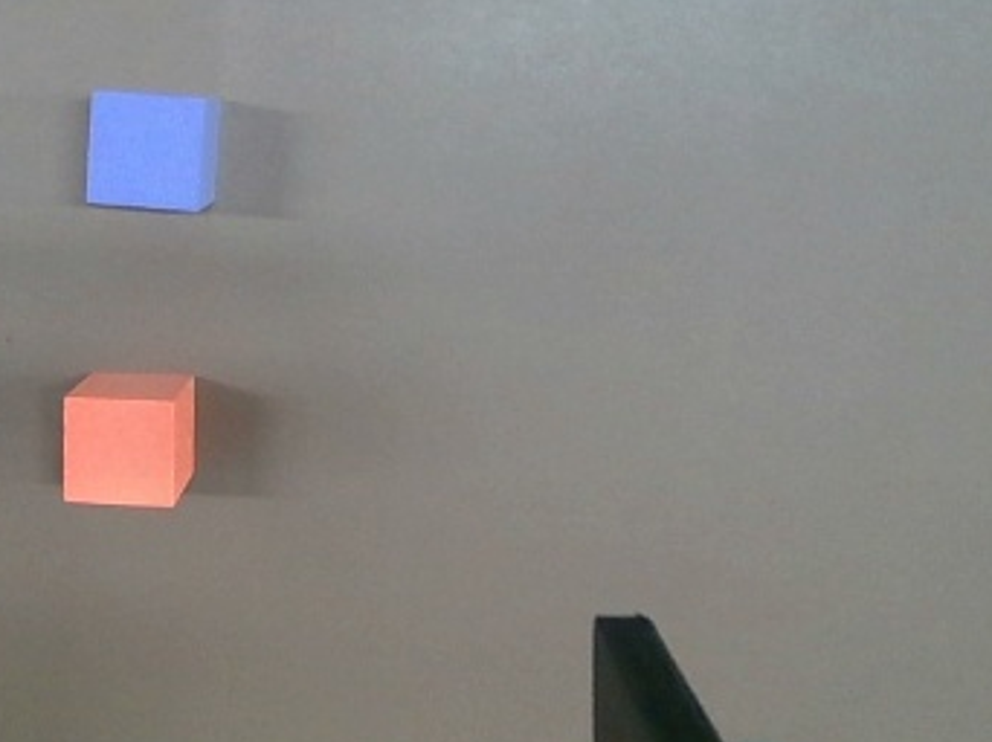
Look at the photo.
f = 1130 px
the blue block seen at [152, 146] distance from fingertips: 45.0 cm.
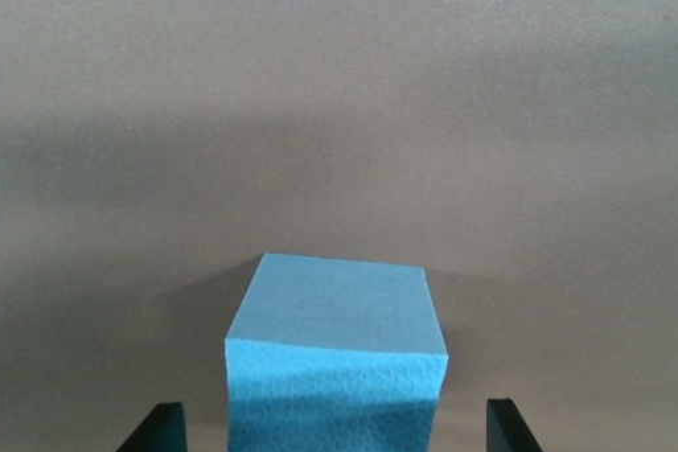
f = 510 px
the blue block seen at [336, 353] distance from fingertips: 4.1 cm.
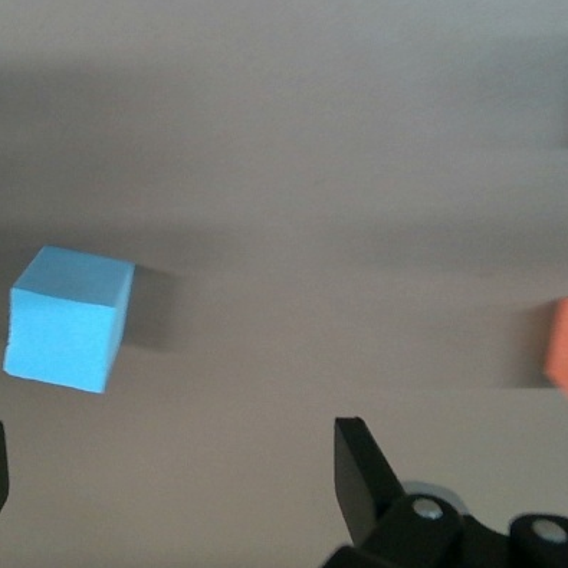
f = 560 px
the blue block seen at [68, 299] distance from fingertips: 16.0 cm.
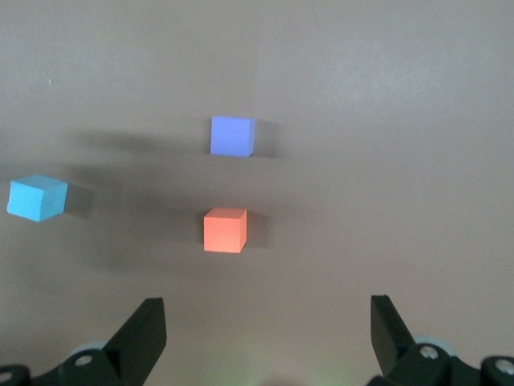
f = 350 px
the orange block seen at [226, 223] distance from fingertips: 43.2 cm.
